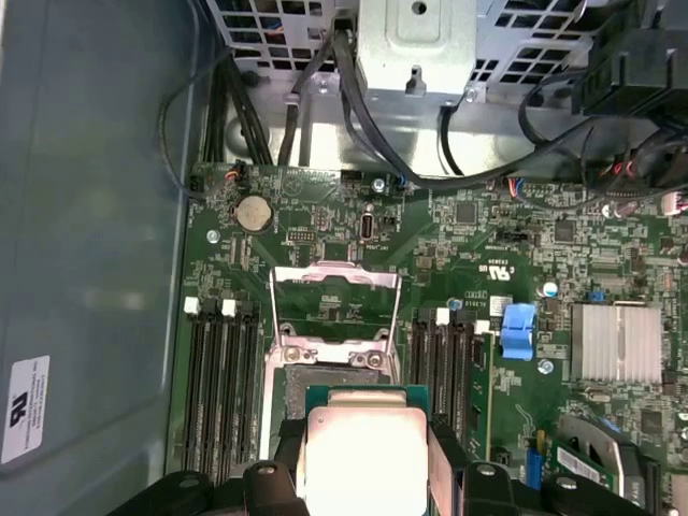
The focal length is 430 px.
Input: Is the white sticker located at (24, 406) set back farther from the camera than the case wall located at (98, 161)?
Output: No.
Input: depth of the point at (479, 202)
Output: Around 25.0cm.
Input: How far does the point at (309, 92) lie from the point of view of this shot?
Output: Around 26.9cm.
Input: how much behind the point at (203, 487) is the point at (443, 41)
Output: Around 7.2cm.
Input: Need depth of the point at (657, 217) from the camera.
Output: Around 24.8cm.
